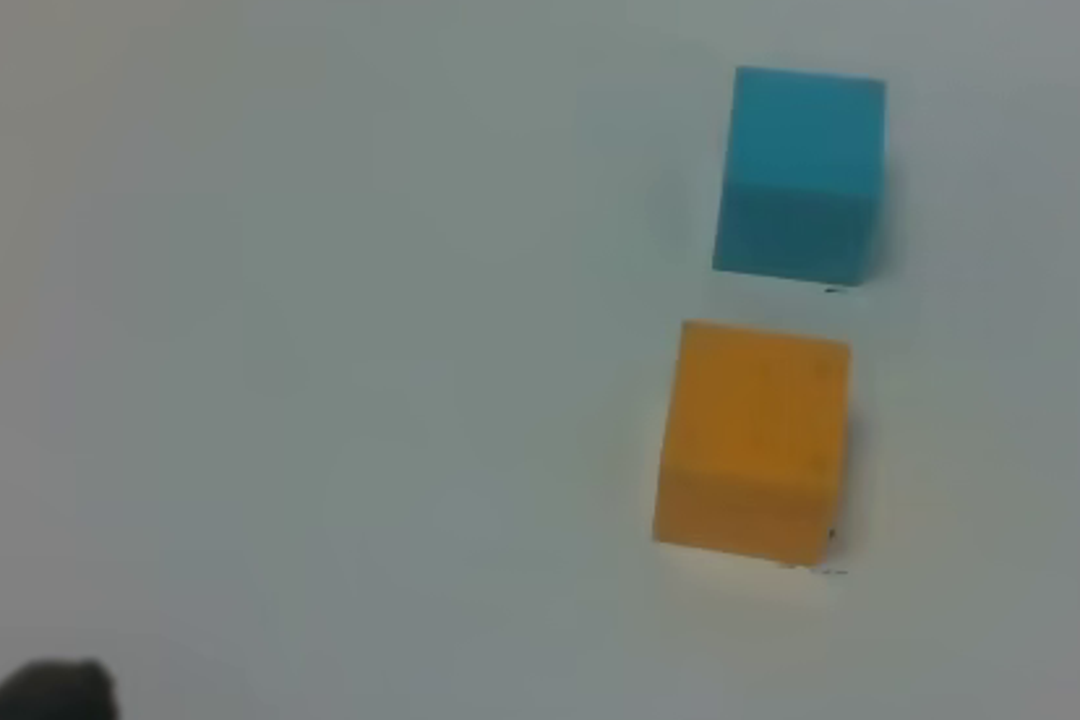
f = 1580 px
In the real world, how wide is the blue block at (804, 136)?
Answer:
3.9 centimetres.
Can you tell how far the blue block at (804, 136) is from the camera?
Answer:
39.9 centimetres.
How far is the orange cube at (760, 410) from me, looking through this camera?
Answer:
35.4 centimetres.
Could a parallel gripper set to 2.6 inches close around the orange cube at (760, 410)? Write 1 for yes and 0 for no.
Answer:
1
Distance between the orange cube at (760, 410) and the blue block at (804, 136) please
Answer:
8.2 centimetres.
